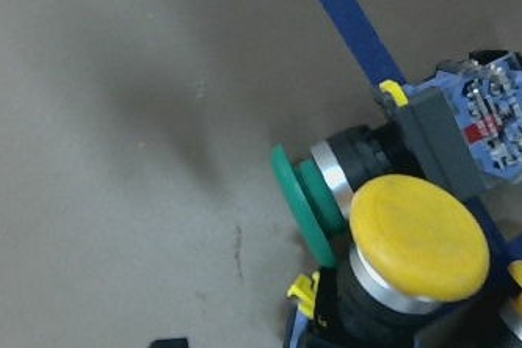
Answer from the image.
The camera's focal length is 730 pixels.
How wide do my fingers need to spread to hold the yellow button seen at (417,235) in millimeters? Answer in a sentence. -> In reality, the yellow button seen at (417,235) is 38 millimetres wide.
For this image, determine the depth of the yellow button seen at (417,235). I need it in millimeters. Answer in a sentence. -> From the lens, the yellow button seen at (417,235) is about 182 millimetres away.
